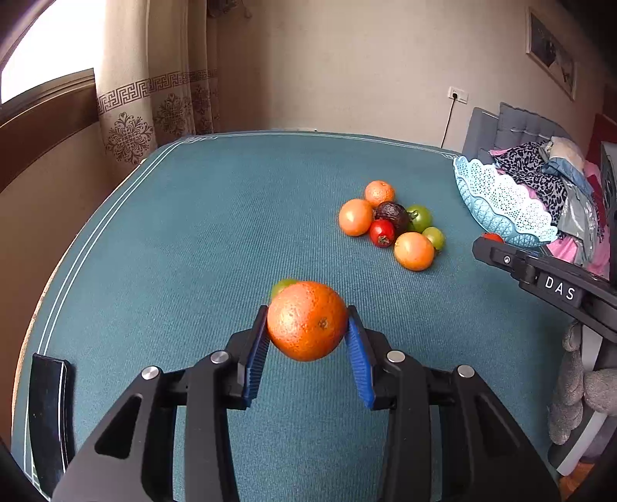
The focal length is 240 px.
Prompt: Quick one: the smooth orange fruit seen at (x=307, y=316) wider than 1.5 cm? Yes or no?
Response: yes

Prompt: With the green fruit seen at (x=434, y=234) as reference, answer right or left: where is the smooth orange fruit seen at (x=307, y=316) in the image?
Response: left

Prompt: In camera-relative terms, what left/right, up/down and forward/back movement carries the smooth orange fruit seen at (x=307, y=316) to the position of the dark avocado seen at (x=390, y=211)?
Response: right by 8.8 cm / up by 7.0 cm / forward by 13.6 cm

Prompt: Direction in the image for moving the smooth orange fruit seen at (x=307, y=316) to the green fruit seen at (x=434, y=234)? Answer up or down.
Response: up

